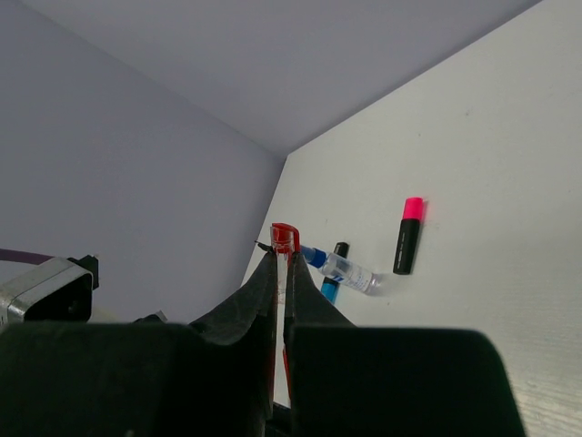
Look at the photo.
Is the blue cap at (316, 258) further back in the scene than the blue-capped highlighter at (329, 288)? Reply YES or NO.
NO.
how far is the blue cap at (316, 258) from the pink-capped highlighter at (407, 237) in real life
[centimeters] Just the number.
12.1
Find the depth of the pink-capped highlighter at (407, 237). [centimeters] Just the number.
45.7
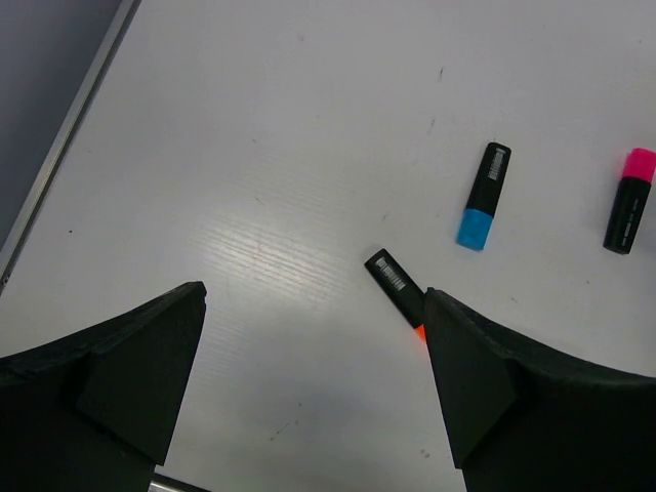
how far is the spot at pixel (252, 354) from the spot at pixel (368, 320) in real life
[centimeters] Just the number.
10.5
Find the depth of the spot at pixel (368, 320). [centimeters] Just the number.
35.8
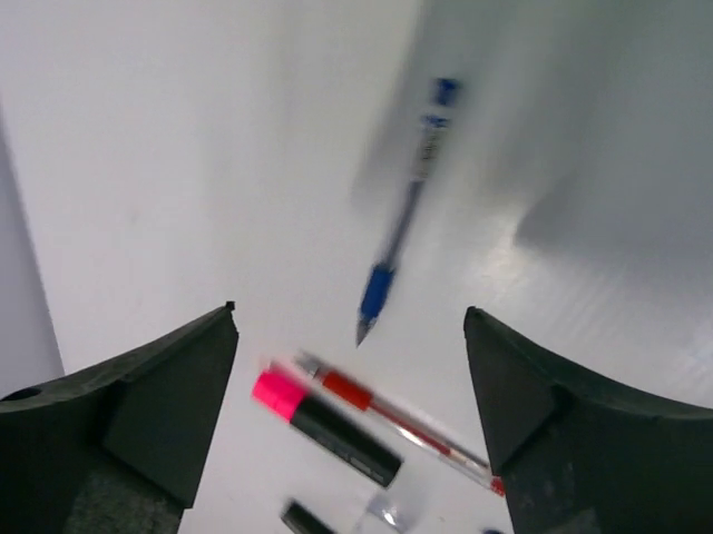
how far is the blue pen at (403, 228) from the red pen at (396, 421) in real life
[centimeters] Just the number.
11.7
Find the depth of the blue pen at (403, 228). [centimeters] Just the number.
19.3
